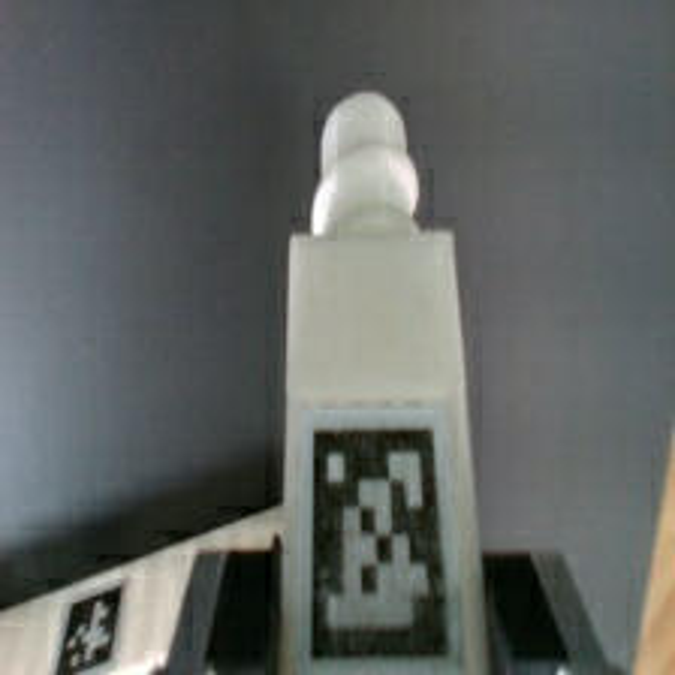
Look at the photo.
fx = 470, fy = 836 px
Tell me how far into the scene the point at (622,447) sits, measured from the camera. I need it in centimeters. Answer in JSON. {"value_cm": 22.3}
Could you estimate how far the point at (387,170) is from the camera, in centimeters? Answer in JSON. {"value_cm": 9.1}
If you measured straight from the point at (447,459) to the point at (477,242) with a ruler, what would you get, in centimeters? Answer in JSON. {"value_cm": 11.0}
Guess how far the point at (411,354) is from the lens. I need it in centimeters. Answer in JSON. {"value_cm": 7.9}
In this picture, how far from the camera is the point at (477,242), in centimeters? Answer in JSON. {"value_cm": 17.6}
So how far is the point at (411,354) from the point at (372,46), in centimeters? Answer in JSON. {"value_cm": 8.7}
